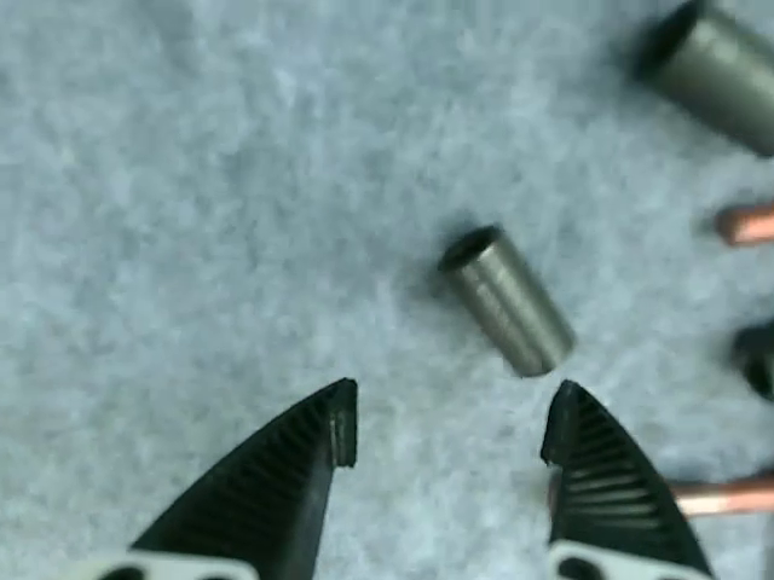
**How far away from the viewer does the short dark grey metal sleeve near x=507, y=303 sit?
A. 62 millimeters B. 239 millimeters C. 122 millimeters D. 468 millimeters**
C.

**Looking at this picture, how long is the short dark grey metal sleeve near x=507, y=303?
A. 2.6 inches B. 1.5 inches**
B.

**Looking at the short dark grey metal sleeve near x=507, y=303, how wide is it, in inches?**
0.7 inches

